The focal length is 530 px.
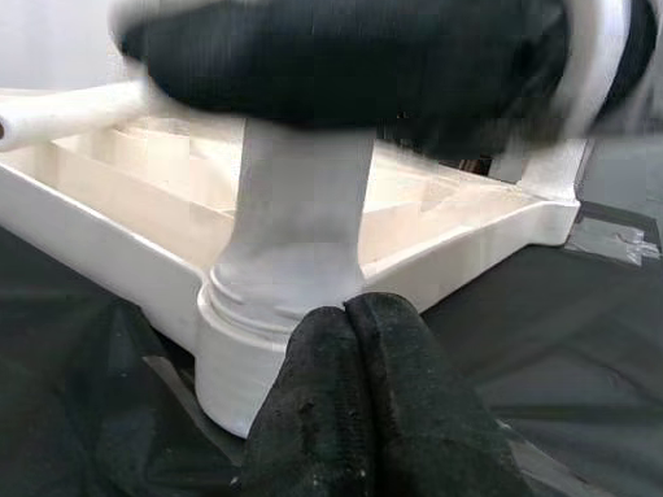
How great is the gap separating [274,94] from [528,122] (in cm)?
6.0

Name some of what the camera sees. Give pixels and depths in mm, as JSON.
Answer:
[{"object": "corner socket", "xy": [249, 369], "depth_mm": 150}]

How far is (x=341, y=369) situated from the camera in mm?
72

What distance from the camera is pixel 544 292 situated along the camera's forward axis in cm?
32.3

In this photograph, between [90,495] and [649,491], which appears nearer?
[90,495]

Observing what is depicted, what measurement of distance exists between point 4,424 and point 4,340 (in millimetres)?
44

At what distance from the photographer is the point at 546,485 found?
160mm

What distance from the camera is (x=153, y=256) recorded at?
0.630 ft

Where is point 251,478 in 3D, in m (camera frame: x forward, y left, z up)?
(0.063, 0.010, -0.028)

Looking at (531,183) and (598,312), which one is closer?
(598,312)

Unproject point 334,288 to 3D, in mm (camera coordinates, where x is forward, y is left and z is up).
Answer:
(150, -1, -11)

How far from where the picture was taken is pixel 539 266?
37.3 cm

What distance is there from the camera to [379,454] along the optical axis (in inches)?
2.44

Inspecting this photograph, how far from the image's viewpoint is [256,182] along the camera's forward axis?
14.0 cm

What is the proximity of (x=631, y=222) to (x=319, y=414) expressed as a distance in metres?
0.597

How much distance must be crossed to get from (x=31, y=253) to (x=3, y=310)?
0.058 m

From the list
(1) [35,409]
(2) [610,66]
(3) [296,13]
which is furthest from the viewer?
(1) [35,409]

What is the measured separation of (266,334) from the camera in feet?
0.485
